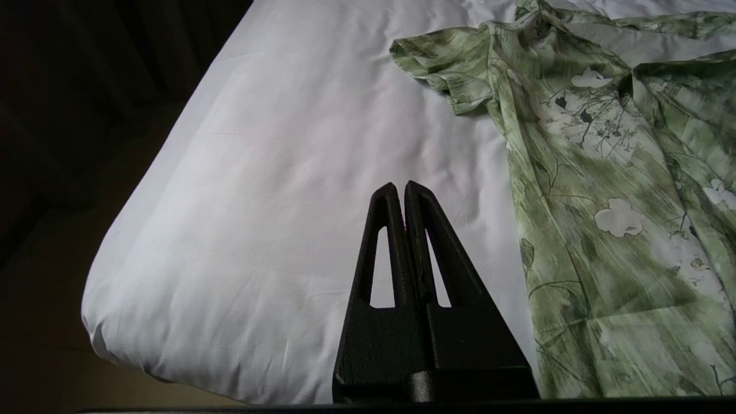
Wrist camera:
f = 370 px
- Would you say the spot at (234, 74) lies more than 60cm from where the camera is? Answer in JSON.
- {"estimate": false}
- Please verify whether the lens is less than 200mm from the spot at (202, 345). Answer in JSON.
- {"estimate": false}
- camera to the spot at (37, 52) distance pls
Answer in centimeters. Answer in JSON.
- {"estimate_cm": 88.2}
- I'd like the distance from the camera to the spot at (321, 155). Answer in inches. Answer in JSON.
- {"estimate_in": 15.0}
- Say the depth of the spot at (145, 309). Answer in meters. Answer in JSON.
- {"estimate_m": 0.287}
